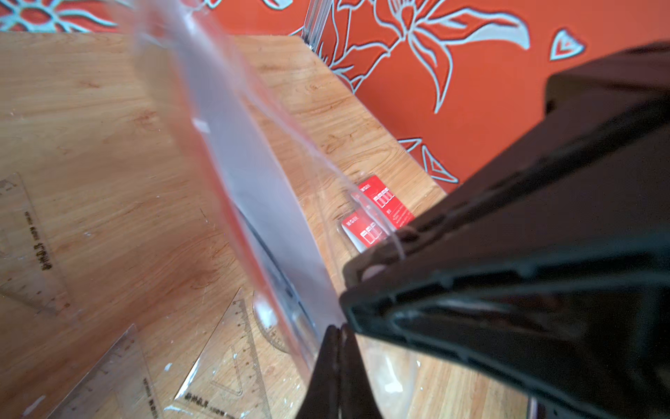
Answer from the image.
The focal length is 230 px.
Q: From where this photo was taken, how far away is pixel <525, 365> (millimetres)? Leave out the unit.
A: 64
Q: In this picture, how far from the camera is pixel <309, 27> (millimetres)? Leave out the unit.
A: 577
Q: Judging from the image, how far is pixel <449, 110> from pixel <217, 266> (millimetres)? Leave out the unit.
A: 486
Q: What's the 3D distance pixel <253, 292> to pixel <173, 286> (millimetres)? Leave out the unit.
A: 68
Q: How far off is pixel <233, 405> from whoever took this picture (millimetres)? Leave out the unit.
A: 186
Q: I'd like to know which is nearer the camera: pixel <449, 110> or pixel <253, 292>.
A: pixel <253, 292>
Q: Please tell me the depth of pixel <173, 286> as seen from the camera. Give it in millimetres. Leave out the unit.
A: 208
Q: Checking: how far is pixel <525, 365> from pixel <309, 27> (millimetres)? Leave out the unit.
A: 690
